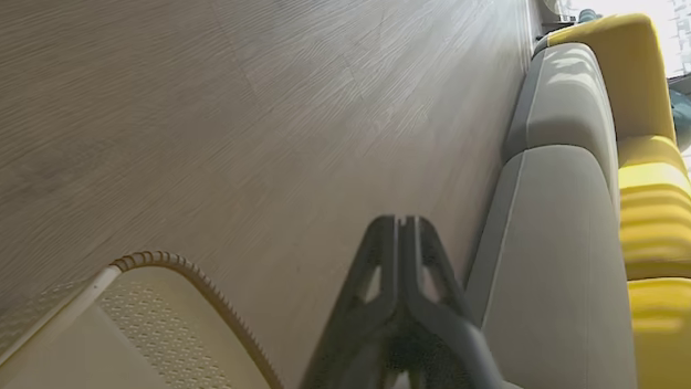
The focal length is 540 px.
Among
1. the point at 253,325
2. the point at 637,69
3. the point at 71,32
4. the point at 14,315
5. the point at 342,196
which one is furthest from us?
the point at 637,69

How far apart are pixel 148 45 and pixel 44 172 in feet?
0.670

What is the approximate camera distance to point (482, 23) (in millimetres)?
2070

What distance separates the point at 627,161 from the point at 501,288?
177.0 centimetres

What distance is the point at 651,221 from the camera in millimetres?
2102

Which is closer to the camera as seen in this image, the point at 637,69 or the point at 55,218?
the point at 55,218

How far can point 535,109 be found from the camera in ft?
6.581

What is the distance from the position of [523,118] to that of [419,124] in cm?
82.3

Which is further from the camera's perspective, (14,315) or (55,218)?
(55,218)

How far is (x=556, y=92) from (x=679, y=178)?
0.800 metres

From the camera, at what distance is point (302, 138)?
89.2cm

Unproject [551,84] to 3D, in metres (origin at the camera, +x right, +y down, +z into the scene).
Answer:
(0.867, -0.467, 2.190)

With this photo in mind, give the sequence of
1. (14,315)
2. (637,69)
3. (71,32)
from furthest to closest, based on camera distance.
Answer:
1. (637,69)
2. (71,32)
3. (14,315)

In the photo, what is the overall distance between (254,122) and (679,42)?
3.759 meters

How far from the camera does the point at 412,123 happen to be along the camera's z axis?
130.2 cm

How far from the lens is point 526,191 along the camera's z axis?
1.563 metres

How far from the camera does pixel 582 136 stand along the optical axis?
1834mm

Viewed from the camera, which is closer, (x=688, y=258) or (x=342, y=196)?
(x=342, y=196)

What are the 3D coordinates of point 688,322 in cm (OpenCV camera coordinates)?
(109.0, 41.3, 161.8)

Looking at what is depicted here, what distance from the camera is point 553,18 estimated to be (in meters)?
3.550

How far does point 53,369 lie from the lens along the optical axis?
45.2 centimetres

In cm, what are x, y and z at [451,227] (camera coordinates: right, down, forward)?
(27.7, 8.6, 140.8)

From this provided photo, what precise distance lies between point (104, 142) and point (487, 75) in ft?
5.435
